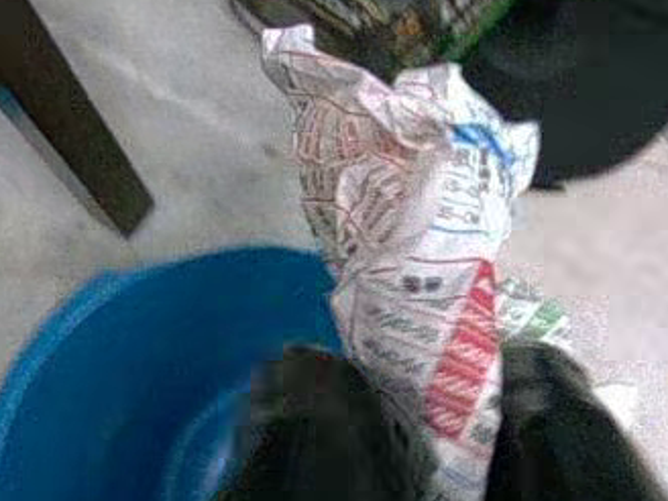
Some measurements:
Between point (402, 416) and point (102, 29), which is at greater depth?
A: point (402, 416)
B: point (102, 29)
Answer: B
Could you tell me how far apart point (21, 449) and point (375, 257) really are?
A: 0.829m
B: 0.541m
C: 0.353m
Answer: C
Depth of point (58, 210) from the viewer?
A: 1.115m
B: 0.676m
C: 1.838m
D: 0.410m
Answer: B
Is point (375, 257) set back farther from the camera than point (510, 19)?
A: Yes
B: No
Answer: B
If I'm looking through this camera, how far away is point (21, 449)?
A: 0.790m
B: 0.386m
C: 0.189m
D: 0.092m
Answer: B
